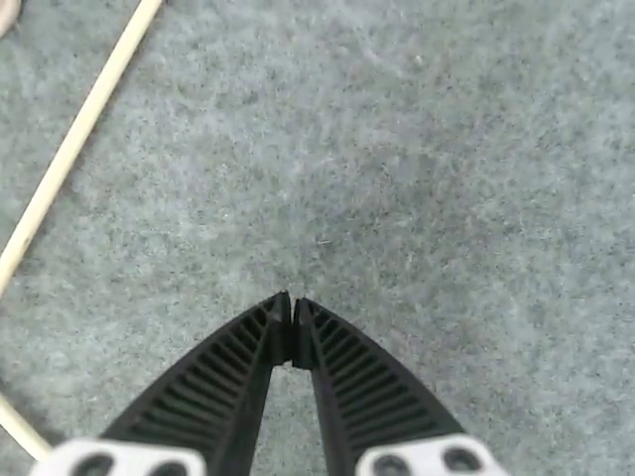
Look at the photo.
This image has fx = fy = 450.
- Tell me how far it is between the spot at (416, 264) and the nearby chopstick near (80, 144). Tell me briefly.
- ~12.7 cm
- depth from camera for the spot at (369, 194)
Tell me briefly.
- It's roughly 16.4 cm from the lens.
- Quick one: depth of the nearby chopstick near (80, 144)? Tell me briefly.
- Close to 16.0 cm.
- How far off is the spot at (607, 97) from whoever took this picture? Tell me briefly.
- Approximately 16.7 cm.
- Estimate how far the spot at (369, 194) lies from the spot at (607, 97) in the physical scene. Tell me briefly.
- 9.6 cm or so.
